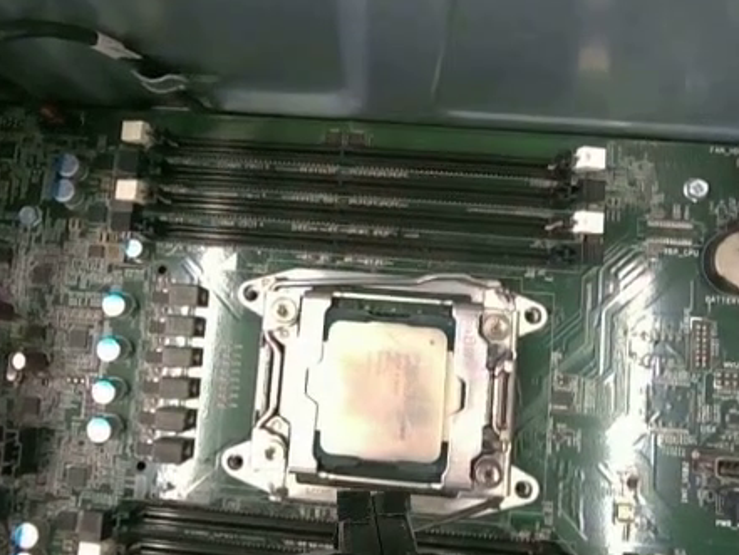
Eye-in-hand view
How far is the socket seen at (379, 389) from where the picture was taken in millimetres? It's 213 millimeters away.
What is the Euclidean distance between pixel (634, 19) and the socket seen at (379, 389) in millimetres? Looks like 126 millimeters.
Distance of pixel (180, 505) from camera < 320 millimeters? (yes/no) Yes.
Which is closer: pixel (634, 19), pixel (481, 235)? Should be pixel (634, 19).
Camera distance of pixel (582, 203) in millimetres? Its depth is about 213 millimeters.
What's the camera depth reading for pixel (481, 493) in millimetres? About 213 millimeters from the camera.
